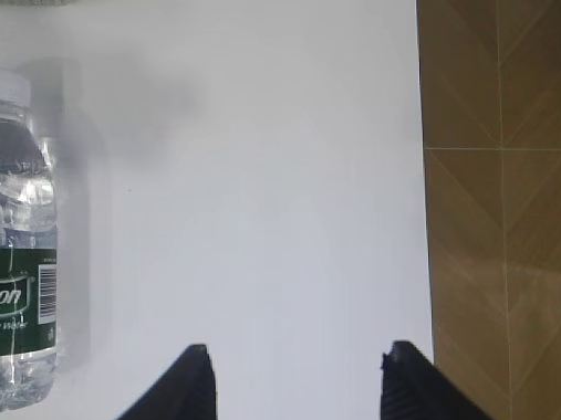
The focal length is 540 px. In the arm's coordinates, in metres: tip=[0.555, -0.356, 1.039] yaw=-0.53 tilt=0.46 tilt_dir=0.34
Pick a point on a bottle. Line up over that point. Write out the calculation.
Bottle: pixel (1, 205)
Spot straight below the gripper: (174, 255)
Gap right in the picture ≈ -0.090 m
Gap up in the picture ≈ 0.034 m
Picture right, in the arm's axes = (cos(yaw), sin(yaw)) = (cos(-0.53), sin(-0.53)) = (0.863, -0.506)
Picture up, in the arm's axes = (-sin(yaw), cos(yaw)) = (0.506, 0.863)
Move = gap right × picture right + gap up × picture up = -0.090 × (0.863, -0.506) + 0.034 × (0.506, 0.863) = (-0.060, 0.075) m
New position = tip + move = (0.555, -0.356) + (-0.060, 0.075) = (0.495, -0.281) m
Distance to move = √((-0.060)² + 0.075²) = 0.096 m
Already lined up (within 0.02 m)? 0.096 ≥ 0.02, so no
